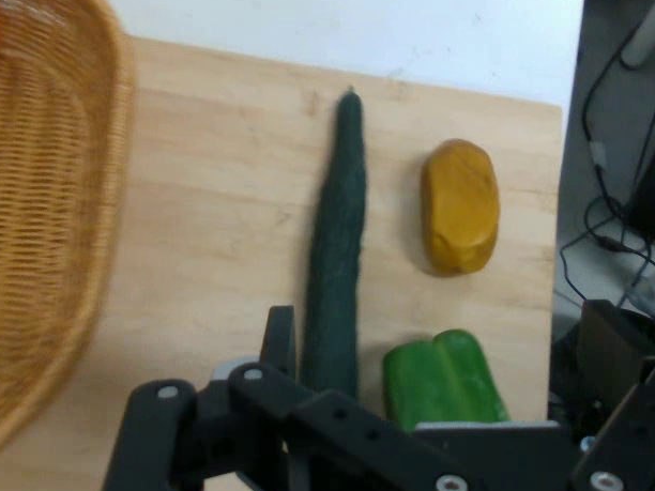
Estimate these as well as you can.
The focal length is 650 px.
- Can you tell how far the point at (156, 276) is from the camera?
1. 21.7 cm
2. 43.1 cm
- 2
- Can you tell how far the point at (506, 170) is from the camera?
1. 30.3 cm
2. 47.9 cm
- 2
- Can you tell how far the cucumber at (335, 261) is from the camera?
1. 87.4 cm
2. 8.9 cm
3. 19.1 cm
4. 40.8 cm
- 4
- Can you tell how far the point at (395, 182) is from the camera?
1. 21.8 cm
2. 47.0 cm
- 2
